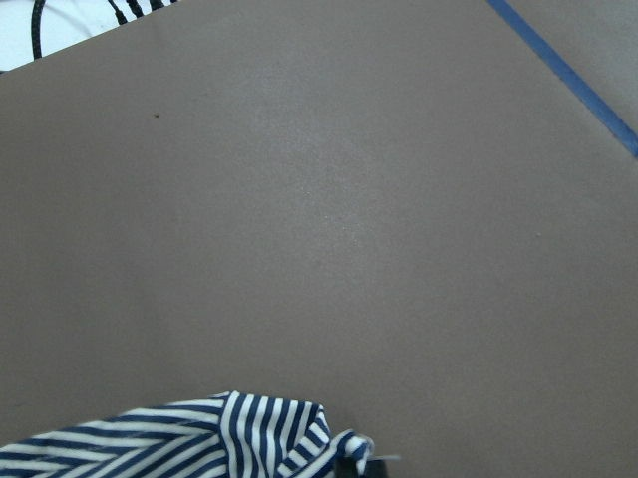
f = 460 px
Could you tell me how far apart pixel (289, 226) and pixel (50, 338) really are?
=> About 12.1 cm
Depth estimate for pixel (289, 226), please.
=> About 22.9 cm
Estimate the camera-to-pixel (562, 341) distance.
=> About 20.2 cm
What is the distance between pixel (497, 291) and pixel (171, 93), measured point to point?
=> About 20.7 cm
